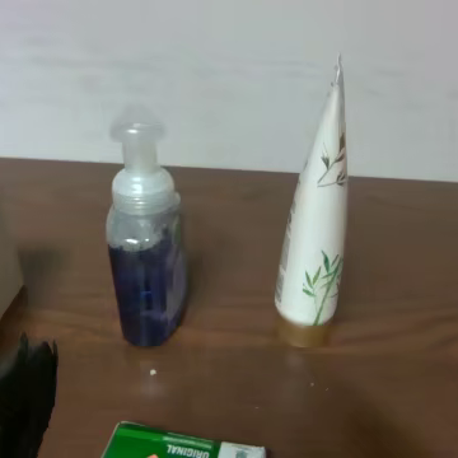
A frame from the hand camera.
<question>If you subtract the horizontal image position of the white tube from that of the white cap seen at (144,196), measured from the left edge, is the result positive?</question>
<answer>No.</answer>
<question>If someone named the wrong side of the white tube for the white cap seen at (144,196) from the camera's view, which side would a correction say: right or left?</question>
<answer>Left.</answer>
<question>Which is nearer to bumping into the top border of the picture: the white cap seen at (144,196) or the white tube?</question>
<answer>The white cap.</answer>
